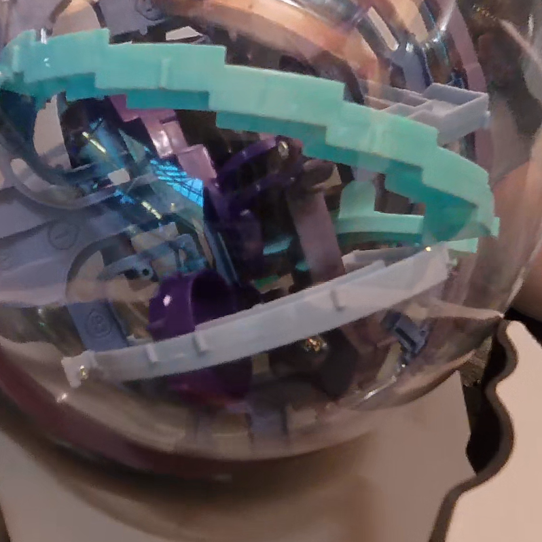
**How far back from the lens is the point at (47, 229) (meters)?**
0.105 meters

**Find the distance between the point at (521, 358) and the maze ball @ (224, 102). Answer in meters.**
0.075 meters

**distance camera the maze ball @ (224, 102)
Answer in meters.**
0.094 meters

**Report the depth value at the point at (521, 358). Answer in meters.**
0.113 meters

